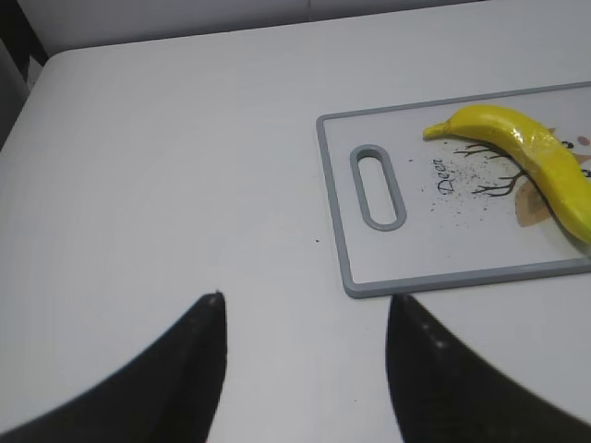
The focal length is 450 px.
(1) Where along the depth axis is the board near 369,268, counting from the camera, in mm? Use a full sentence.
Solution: The board near 369,268 has a depth from the camera of 382 millimetres.
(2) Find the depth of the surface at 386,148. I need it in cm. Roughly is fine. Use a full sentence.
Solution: The surface at 386,148 lies at roughly 47 centimetres from the camera.
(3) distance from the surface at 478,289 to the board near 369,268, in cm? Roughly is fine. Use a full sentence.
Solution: Measured in 3D, the distance from the surface at 478,289 to the board near 369,268 is 9 centimetres.
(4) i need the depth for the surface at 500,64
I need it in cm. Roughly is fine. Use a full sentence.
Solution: In camera coordinates, the surface at 500,64 has a depth of 55 centimetres.
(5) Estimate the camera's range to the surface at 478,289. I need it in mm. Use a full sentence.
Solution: From the lens, the surface at 478,289 is about 366 millimetres away.
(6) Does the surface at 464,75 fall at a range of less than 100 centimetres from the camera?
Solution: Yes
